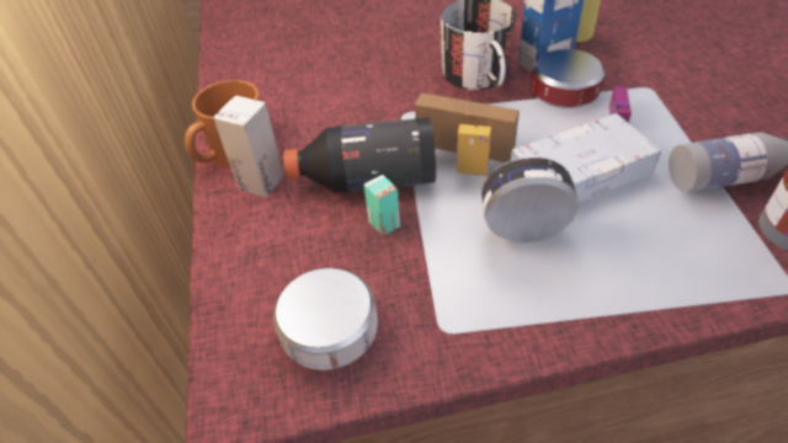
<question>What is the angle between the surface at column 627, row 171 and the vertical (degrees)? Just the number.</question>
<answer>1</answer>
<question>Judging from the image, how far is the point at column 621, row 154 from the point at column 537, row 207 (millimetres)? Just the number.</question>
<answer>137</answer>
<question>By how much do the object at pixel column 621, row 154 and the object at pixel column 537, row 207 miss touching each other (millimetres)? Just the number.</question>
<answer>4</answer>
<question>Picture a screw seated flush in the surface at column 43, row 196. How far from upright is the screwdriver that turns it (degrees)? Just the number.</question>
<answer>90</answer>
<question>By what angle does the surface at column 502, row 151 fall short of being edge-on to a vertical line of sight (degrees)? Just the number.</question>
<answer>0</answer>
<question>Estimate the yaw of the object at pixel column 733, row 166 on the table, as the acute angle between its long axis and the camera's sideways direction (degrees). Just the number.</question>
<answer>9</answer>
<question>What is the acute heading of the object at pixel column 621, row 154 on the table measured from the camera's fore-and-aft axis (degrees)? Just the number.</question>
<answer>70</answer>
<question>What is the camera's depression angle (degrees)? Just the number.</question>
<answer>47</answer>
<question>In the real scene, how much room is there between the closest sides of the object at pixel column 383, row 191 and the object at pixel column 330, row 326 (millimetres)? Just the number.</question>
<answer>72</answer>
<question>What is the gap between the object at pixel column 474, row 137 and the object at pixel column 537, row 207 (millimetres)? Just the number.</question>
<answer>64</answer>
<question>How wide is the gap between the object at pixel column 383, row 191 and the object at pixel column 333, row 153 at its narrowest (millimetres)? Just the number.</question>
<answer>17</answer>
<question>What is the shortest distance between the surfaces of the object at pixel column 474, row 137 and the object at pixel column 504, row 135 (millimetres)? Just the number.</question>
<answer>13</answer>
